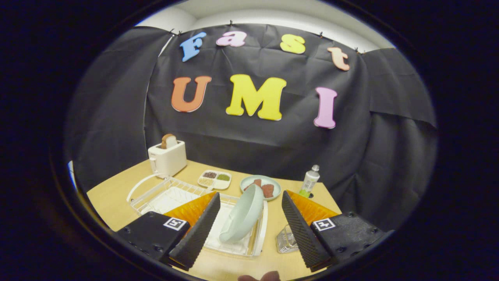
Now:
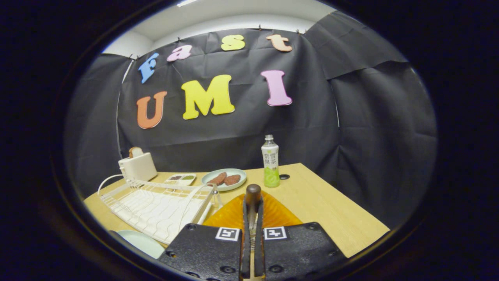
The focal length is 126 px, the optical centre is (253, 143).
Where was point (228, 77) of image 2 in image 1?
[283, 82]
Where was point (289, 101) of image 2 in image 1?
[333, 125]
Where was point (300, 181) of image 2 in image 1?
[319, 202]
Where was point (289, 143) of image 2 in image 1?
[317, 161]
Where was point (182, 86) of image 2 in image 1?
[231, 78]
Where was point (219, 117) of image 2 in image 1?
[263, 121]
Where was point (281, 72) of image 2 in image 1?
[335, 93]
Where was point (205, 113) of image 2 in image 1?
[250, 113]
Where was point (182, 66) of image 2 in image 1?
[234, 54]
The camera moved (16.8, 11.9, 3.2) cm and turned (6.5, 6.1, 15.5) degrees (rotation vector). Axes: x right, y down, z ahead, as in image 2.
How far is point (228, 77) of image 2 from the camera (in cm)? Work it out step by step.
Match in image 1: (283, 82)
Lens distortion: too large to triangulate
Depth: about 72.1 cm
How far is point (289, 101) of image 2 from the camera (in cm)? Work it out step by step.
Match in image 1: (333, 125)
Lens distortion: too large to triangulate
Depth: about 75.3 cm
